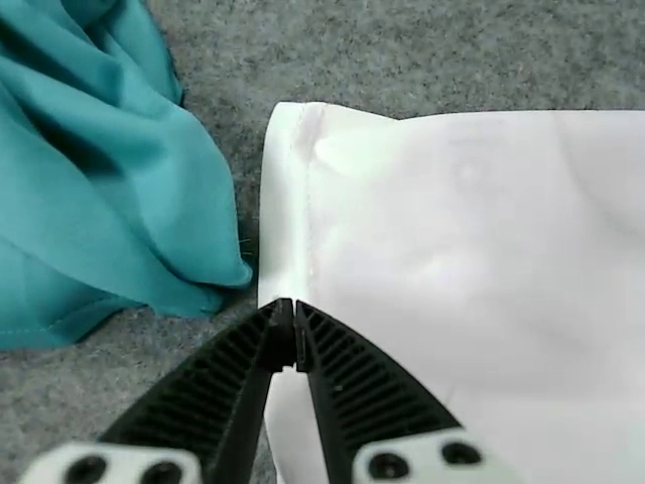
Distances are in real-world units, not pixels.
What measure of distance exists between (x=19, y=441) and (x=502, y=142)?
0.641 ft

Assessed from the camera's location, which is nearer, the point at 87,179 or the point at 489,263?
the point at 87,179

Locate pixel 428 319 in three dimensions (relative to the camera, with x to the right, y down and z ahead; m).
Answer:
(0.037, 0.026, 0.146)

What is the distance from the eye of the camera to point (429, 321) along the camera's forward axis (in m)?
0.15

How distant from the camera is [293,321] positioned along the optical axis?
0.409 feet

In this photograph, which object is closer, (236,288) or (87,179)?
(87,179)

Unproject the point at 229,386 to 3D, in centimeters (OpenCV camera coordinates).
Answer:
(-1.7, 3.1, 9.5)

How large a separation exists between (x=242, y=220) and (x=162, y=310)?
0.154 feet

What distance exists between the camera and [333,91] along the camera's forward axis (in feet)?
0.58

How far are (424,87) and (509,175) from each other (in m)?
0.05

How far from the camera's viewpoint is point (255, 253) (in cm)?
16.0

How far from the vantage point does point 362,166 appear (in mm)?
158

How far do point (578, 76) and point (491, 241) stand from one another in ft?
0.24

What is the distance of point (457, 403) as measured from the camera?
14.0 cm

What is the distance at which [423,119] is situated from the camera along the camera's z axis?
6.34 inches

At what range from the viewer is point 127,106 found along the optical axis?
13.6 centimetres

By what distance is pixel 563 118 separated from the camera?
162 mm

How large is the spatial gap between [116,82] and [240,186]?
54 mm

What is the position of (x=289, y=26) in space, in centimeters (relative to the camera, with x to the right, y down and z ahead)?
(-0.8, -8.4, 18.5)

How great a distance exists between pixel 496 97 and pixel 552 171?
0.04 m

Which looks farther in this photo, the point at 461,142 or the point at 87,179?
the point at 461,142
